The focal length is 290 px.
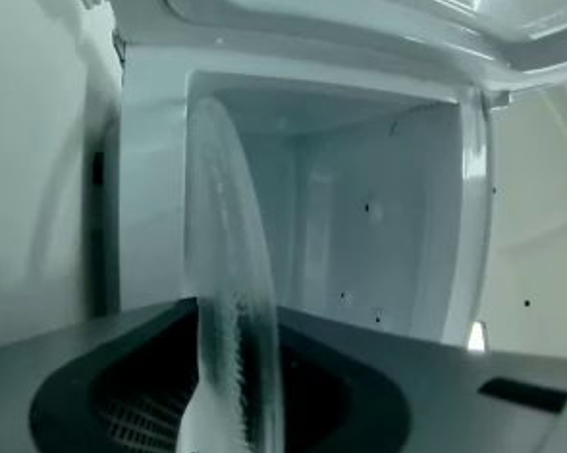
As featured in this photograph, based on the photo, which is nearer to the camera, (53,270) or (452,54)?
(53,270)

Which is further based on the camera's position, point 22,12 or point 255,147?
point 255,147

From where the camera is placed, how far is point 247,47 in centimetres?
10.4

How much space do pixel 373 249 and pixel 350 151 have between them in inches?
4.15

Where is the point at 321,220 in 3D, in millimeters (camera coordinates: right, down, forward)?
(49, -7, 394)

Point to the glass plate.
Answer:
(234, 353)

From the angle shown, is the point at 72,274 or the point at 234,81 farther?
the point at 234,81

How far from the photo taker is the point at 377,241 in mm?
303

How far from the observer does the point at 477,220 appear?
19.5 centimetres

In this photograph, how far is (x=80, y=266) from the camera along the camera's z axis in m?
0.112

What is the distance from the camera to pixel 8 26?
3.8 cm

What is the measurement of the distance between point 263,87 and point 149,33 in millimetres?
67

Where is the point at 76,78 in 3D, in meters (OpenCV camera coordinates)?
(-0.082, -0.057, 0.087)

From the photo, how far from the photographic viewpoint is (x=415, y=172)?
225mm

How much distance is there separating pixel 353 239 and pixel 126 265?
0.271 metres

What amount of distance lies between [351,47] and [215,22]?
0.059 meters

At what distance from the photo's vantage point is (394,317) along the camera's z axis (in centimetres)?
27.3

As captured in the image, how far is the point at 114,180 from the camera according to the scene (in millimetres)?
110
